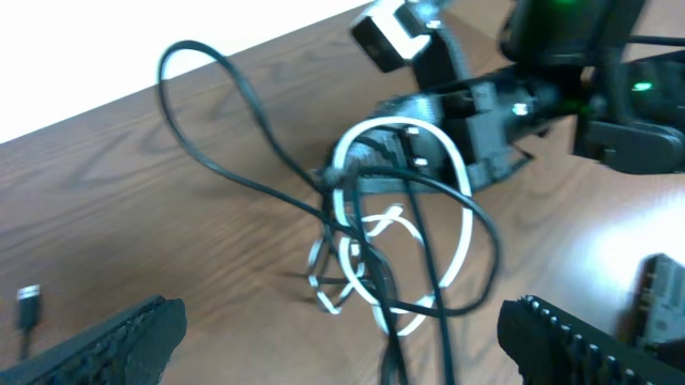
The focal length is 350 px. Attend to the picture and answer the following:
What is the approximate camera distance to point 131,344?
7.1cm

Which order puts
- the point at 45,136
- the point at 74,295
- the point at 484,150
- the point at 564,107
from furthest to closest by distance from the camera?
the point at 45,136 → the point at 74,295 → the point at 564,107 → the point at 484,150

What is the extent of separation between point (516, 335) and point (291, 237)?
0.362m

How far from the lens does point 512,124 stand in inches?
9.26

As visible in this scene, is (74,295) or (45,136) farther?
(45,136)

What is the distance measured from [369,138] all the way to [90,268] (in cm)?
33.6

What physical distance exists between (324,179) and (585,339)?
0.541 ft

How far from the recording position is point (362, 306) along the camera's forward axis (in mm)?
402

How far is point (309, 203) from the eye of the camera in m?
0.466

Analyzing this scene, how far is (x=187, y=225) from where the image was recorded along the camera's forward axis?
0.411 m

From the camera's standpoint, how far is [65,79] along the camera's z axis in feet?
1.411

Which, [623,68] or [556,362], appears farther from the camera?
[623,68]

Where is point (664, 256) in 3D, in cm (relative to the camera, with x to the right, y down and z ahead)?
(49.6, 9.8, 53.5)

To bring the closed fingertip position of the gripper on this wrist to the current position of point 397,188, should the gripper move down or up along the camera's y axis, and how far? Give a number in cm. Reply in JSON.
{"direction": "up", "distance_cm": 3.6}

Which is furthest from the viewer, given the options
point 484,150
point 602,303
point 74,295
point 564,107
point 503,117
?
point 602,303

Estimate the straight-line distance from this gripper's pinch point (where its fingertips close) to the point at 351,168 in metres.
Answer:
0.129

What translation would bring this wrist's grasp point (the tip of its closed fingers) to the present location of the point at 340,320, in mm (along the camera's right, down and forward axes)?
(-4, 109, 292)

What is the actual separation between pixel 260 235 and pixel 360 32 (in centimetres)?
27.5

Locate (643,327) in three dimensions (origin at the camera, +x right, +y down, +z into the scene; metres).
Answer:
(0.390, 0.176, 0.449)

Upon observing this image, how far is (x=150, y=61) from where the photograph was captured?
502 mm

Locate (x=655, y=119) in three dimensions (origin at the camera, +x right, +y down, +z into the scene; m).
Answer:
(0.195, -0.046, 0.216)

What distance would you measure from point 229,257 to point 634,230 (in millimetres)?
643

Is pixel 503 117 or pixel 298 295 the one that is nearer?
pixel 503 117

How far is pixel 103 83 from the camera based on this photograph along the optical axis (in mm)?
469

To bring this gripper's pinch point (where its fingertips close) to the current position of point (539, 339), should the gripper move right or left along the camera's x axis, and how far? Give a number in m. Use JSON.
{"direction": "right", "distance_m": 0.044}

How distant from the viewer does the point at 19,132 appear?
1.402ft

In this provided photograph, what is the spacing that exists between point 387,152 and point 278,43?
1.740 ft
